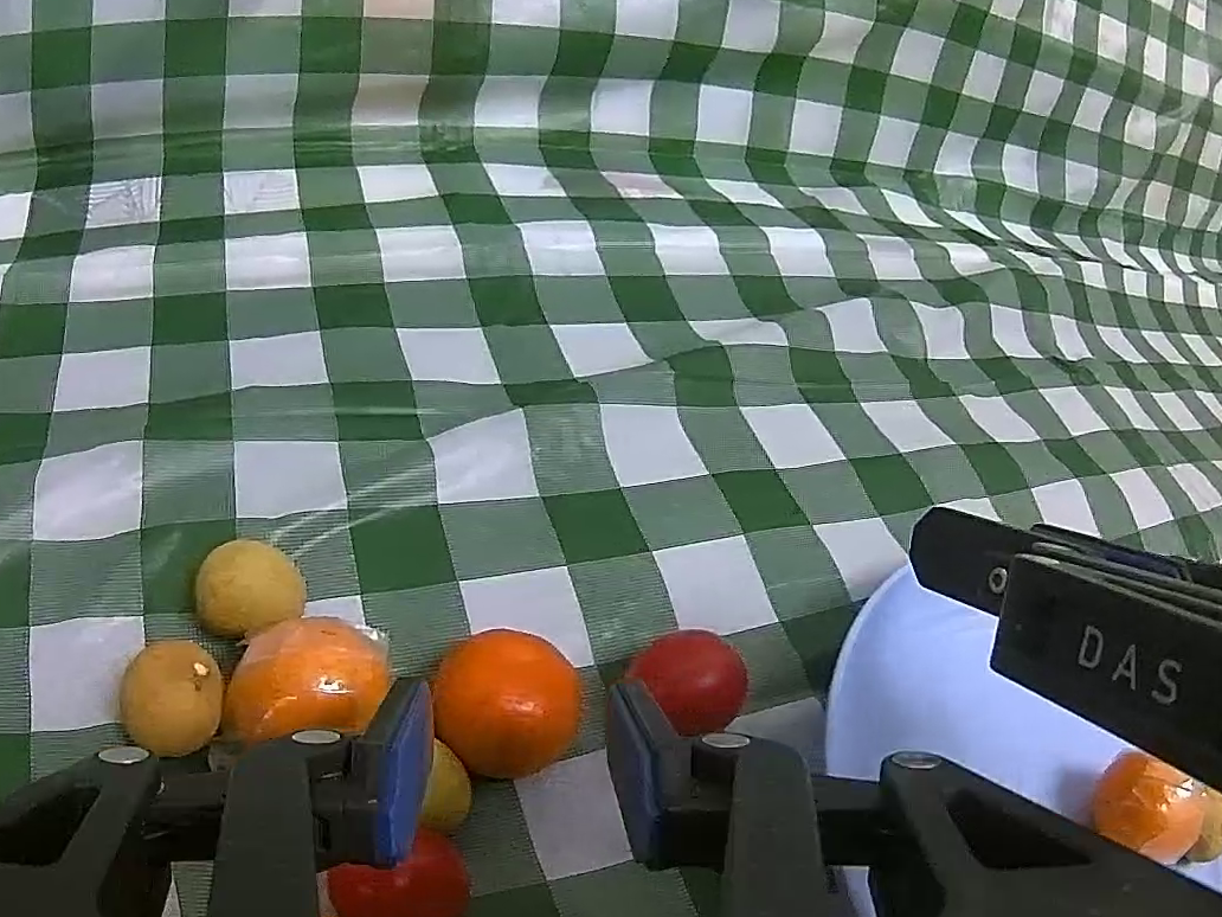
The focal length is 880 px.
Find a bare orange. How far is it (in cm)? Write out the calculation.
Pixel: (505, 698)
Edge pixels: (506, 629), (506, 777)
Size in the image = 777 − 629 = 148 px
Real size ≈ 3.7 cm
Depth = focal length × real size / size in the image = 880 × 3.7 / 148 = 22.0 cm
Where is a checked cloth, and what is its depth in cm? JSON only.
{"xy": [545, 162], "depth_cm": 41.4}
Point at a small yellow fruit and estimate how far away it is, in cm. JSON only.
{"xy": [169, 687], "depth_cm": 18.9}
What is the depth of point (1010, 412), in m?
0.364
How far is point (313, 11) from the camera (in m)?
0.344
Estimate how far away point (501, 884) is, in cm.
19.6
